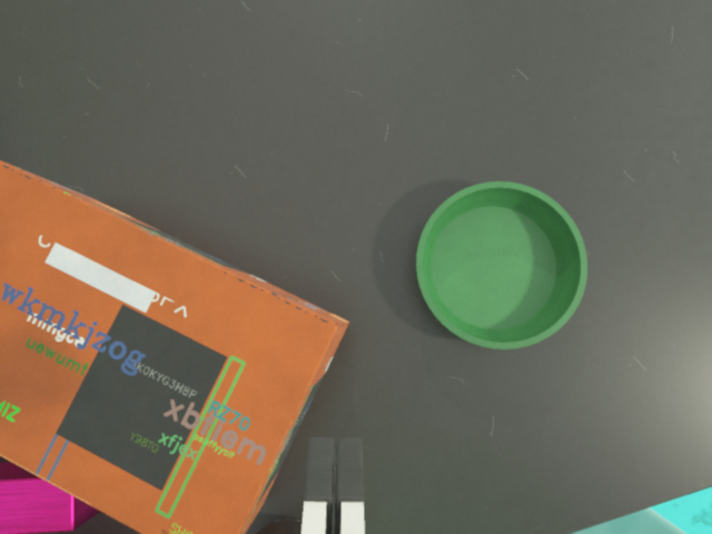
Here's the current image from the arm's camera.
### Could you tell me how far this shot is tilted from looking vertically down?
About 7 degrees.

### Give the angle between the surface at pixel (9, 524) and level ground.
About 0 degrees.

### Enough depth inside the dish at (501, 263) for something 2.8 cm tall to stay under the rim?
No.

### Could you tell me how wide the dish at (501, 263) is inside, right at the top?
About 9.0 cm.

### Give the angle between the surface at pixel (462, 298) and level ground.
About 0 degrees.

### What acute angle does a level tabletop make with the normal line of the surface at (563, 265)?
About 29 degrees.

